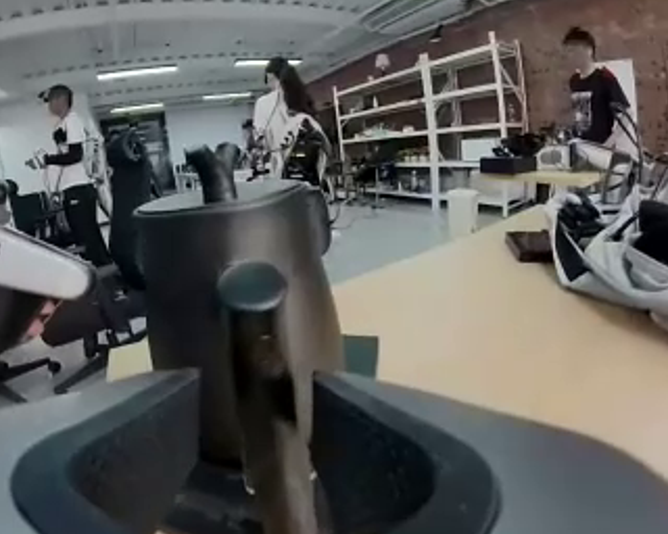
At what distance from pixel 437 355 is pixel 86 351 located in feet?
5.75

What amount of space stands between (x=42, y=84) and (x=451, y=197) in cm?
558.8

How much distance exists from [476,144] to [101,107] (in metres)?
5.03

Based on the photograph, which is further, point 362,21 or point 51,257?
point 362,21

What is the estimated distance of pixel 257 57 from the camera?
3.98m

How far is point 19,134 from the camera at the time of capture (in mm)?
2871

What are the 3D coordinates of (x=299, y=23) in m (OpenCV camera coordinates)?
(-0.312, -3.295, 3.555)

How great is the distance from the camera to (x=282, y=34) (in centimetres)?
376.5

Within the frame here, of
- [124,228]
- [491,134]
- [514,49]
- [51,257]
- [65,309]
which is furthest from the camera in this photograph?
[491,134]

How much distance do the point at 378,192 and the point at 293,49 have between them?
8.560 feet

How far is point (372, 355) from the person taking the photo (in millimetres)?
267

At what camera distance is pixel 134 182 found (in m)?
1.05

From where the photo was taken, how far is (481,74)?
348.8 centimetres

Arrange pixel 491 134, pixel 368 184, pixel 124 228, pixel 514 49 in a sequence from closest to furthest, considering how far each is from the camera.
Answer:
1. pixel 124 228
2. pixel 514 49
3. pixel 491 134
4. pixel 368 184

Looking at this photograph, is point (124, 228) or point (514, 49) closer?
point (124, 228)

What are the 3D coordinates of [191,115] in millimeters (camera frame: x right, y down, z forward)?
(-2023, -2214, 3921)

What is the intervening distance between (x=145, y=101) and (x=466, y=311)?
4.92 meters

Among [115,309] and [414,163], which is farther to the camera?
[414,163]

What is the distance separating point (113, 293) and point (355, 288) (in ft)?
3.28

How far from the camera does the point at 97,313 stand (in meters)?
0.96

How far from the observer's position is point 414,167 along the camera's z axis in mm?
4348

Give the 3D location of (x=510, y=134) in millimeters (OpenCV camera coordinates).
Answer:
(2110, -1447, 3405)

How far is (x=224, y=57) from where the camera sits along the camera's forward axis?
12.471 feet
